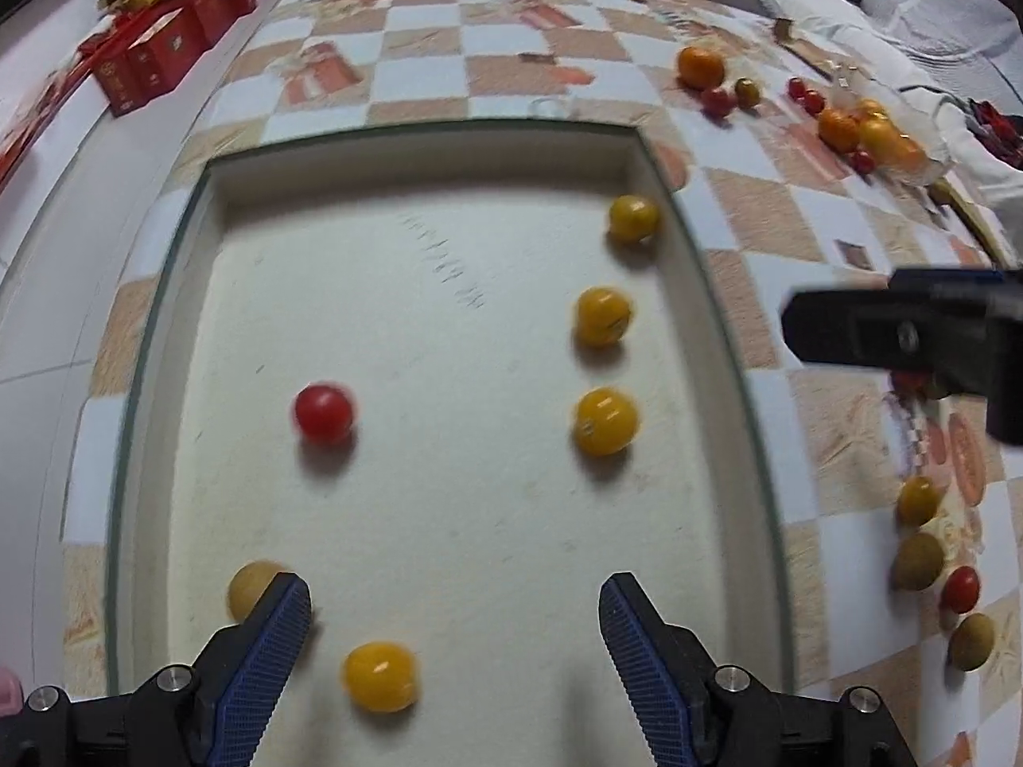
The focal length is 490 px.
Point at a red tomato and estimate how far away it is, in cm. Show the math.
Position in the image: (323, 412)
Opposite edges: (293, 413), (353, 413)
Size in pixels = 353 − 293 = 60 px
Real size ≈ 2.0 cm
Distance = focal length × real size ÷ size in pixels = 490 × 2.0 ÷ 60 = 16.3 cm
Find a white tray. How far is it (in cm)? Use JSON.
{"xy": [418, 138], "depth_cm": 19.1}
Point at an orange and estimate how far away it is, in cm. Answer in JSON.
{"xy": [702, 67], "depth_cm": 22.8}
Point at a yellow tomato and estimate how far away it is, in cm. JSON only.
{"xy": [381, 677], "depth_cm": 12.7}
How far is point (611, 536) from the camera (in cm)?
15.6
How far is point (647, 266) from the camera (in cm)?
19.2
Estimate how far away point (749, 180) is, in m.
0.216
